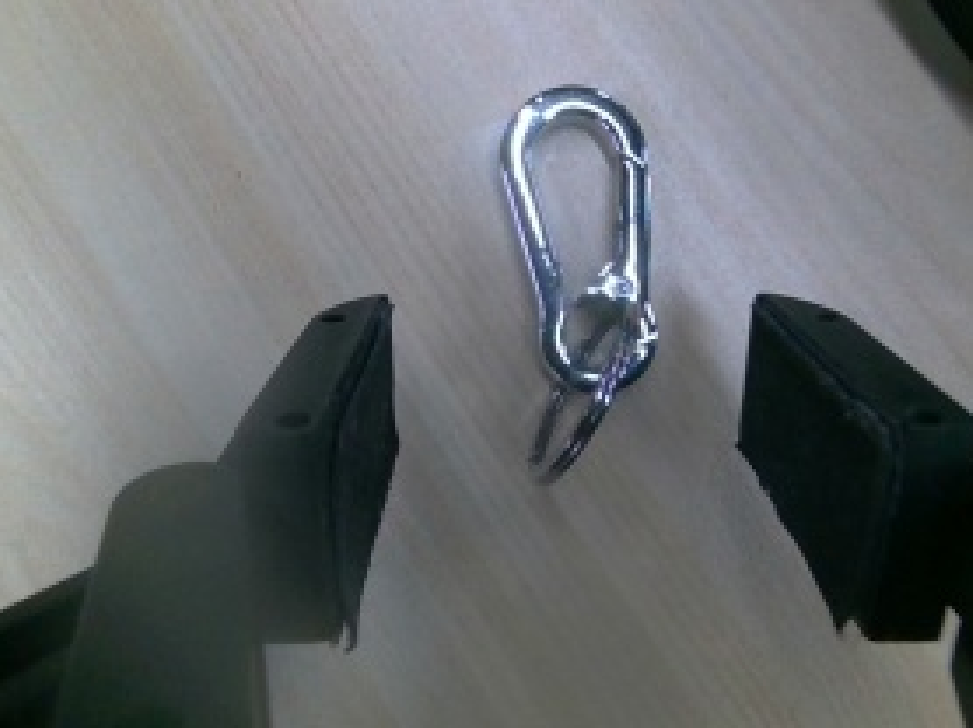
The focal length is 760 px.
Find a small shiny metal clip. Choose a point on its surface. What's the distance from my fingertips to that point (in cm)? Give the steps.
Where the fingertips would meet: pixel (563, 351), depth ≈ 11.2 cm
Small shiny metal clip: pixel (568, 106), depth ≈ 12.4 cm
Forward = object depth - fingertip depth = 12.4 - 11.2 = 1.2 cm
Right of the fingertips ≈ 0.2 cm
Down from the fingertips ≈ -3.9 cm
Total distance = sqrt(forward^2 + right^2 + down^2) = sqrt(1.2^2 + 0.2^2 + (-3.9)^2) = 4.1 cm
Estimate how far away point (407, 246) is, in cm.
12.6
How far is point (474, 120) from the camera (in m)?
0.13
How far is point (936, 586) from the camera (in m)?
0.07
